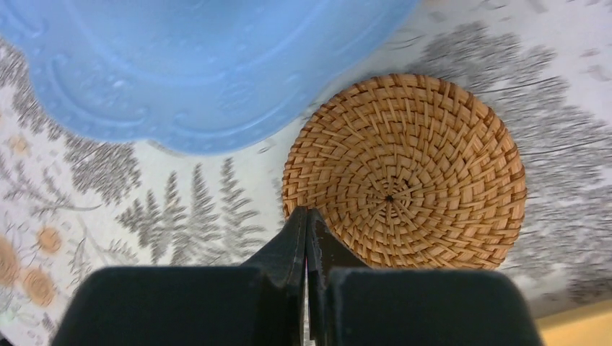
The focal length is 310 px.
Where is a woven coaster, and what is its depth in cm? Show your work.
Pixel: (404, 166)
Edges: (285, 169), (524, 173)
Span in pixels = sqrt((524 - 285)**2 + (173 - 169)**2) = 239 px
True span ~ 10.1 cm
Depth = focal length * true span / span in pixels = 310 * 10.1 / 239 = 13.1 cm
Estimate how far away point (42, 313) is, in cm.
22.3
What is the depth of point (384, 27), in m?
0.121
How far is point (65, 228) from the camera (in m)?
0.207
